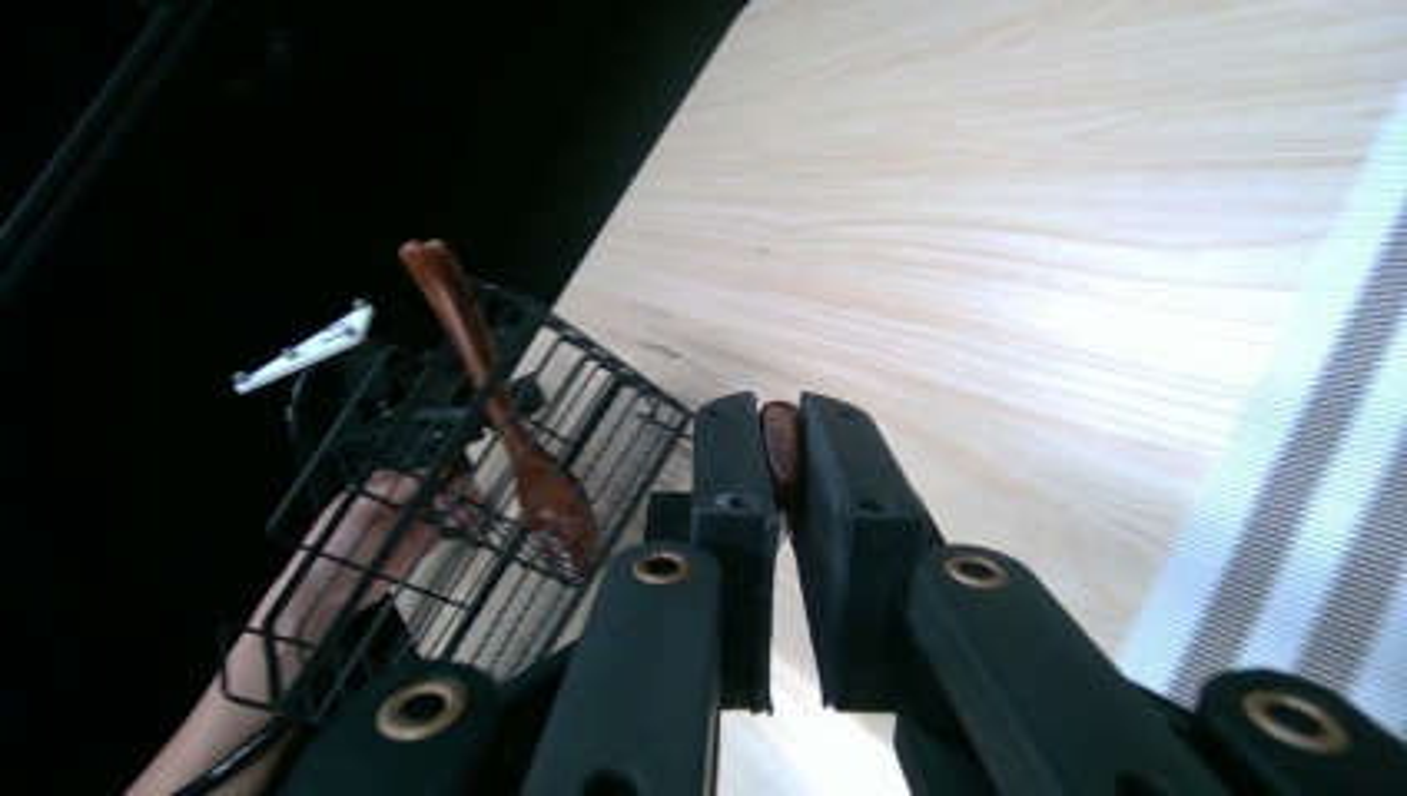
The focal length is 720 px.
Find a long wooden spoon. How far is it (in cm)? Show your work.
Pixel: (559, 519)
Endpoints: (409, 242), (584, 562)
Apparent span = √((584 − 409)² + (562 − 242)²) = 365 px
Real span ≈ 17.6 cm
Distance = focal length × real span / apparent span = 720 × 17.6 / 365 = 34.7 cm
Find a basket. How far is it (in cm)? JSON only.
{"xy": [406, 446], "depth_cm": 44.7}
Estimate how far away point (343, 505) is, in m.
0.392
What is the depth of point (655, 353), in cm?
47.7
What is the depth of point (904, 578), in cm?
7.3
